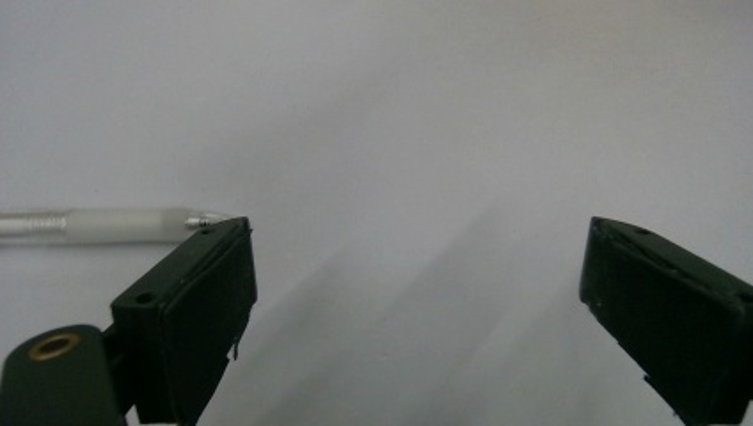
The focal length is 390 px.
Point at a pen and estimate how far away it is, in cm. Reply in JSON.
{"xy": [84, 226], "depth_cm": 12.5}
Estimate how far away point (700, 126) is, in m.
0.151
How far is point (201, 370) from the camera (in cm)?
7.0
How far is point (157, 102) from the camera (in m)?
0.160
